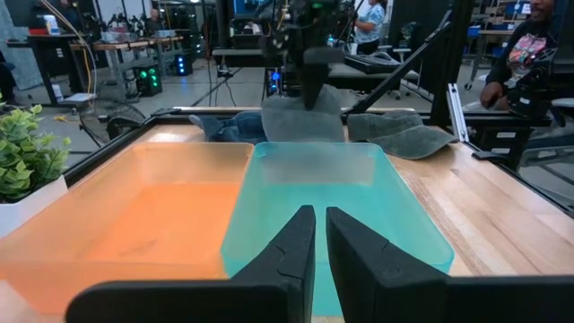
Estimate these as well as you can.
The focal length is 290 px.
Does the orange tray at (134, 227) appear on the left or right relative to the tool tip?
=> Left
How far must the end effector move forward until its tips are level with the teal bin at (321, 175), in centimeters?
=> 33.9 centimeters
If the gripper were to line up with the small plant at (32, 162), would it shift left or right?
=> Left
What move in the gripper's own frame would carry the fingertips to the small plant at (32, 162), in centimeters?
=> 29.1 centimeters left, then 4.9 centimeters down, then 19.7 centimeters forward
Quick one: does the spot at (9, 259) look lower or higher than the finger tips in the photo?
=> Lower
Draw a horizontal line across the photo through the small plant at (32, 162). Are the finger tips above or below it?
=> Below
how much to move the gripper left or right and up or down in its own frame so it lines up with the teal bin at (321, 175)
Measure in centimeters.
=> 4.0 centimeters right, then 12.1 centimeters down
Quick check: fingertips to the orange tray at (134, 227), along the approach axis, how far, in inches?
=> 8.8 inches
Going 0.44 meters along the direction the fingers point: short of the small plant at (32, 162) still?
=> No
